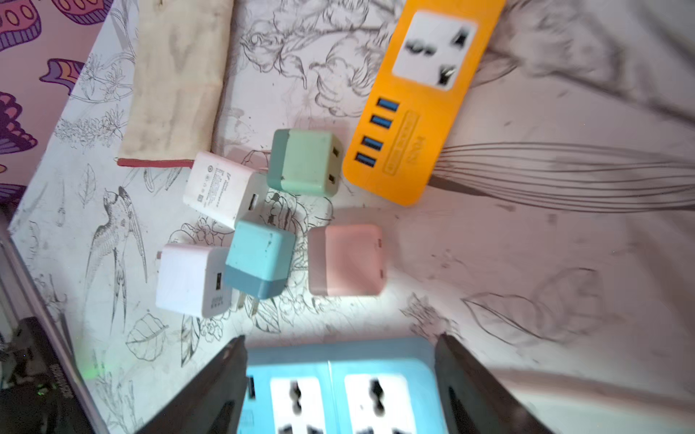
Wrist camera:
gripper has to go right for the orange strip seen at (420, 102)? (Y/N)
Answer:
Y
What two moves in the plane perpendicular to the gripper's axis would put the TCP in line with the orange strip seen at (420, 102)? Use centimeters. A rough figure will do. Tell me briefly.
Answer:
Go 4 centimeters to the right and 8 centimeters up.
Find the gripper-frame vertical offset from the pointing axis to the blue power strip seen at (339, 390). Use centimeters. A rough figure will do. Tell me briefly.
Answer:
Shift 6 centimeters down.
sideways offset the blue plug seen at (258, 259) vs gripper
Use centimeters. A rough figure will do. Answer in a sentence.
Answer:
The off-center distance of the blue plug seen at (258, 259) from the gripper centerline is 6 centimeters to the left.
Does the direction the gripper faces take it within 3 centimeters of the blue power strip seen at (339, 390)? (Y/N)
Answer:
N
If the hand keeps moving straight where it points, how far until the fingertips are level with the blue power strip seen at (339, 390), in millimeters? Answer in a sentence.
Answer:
Depth-wise, along the approach, the blue power strip seen at (339, 390) lies in front of the fingers by 19 millimeters.
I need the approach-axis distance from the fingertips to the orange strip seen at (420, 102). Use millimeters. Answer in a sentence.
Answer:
The orange strip seen at (420, 102) lies ahead of the gripper tips, along the gripper axis, by 82 millimeters.
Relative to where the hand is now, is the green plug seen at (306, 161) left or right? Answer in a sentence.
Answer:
With respect to the fingers, the green plug seen at (306, 161) is located on the left.
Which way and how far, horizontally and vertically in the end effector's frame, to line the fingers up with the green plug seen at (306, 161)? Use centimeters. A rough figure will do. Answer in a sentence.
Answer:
The gripper should go 3 centimeters to the left and 4 centimeters up.
